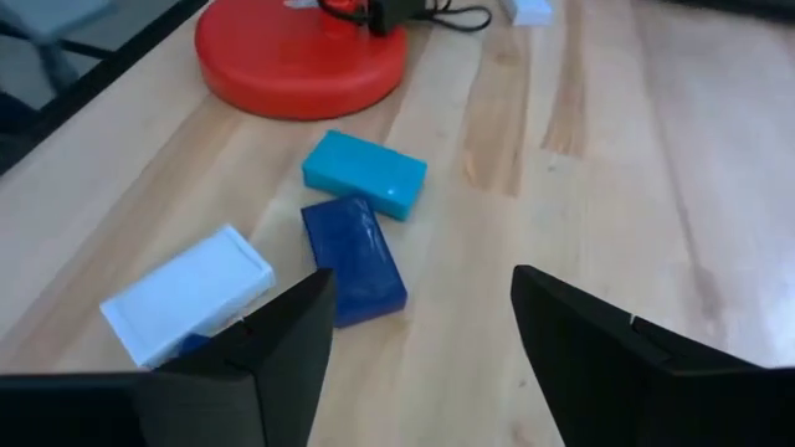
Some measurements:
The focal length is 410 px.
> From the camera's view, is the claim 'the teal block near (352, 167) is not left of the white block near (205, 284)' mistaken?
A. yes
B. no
B
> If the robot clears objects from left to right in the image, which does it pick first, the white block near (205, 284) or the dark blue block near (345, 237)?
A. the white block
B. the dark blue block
A
